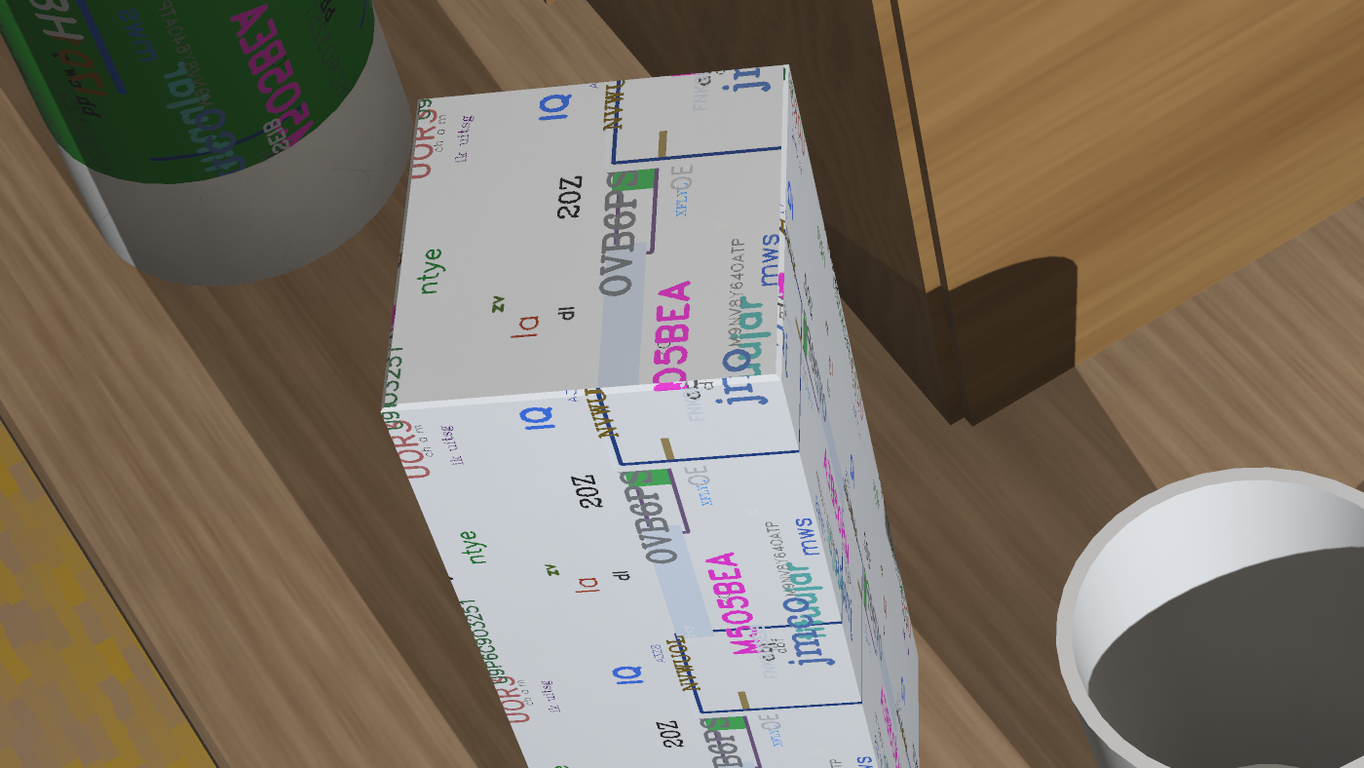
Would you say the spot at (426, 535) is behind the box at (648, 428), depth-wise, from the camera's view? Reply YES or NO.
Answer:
YES
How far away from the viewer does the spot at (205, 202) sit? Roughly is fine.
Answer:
The distance from the camera to the spot at (205, 202) comes out to 79 centimeters.
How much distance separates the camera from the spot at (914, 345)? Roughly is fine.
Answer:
The depth of the spot at (914, 345) is 74 centimeters.
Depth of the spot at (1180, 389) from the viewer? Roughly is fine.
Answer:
From the lens, the spot at (1180, 389) is about 74 centimeters away.
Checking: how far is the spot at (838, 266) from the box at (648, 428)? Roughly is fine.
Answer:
Going straight from the spot at (838, 266) to the box at (648, 428) covers 24 centimeters.
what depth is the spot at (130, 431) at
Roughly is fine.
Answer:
The spot at (130, 431) sits 79 centimeters from the camera.
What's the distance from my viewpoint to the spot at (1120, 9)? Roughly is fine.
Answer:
The depth of the spot at (1120, 9) is 67 centimeters.
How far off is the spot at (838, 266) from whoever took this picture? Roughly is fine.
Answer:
The distance between the lens and the spot at (838, 266) is 76 centimeters.
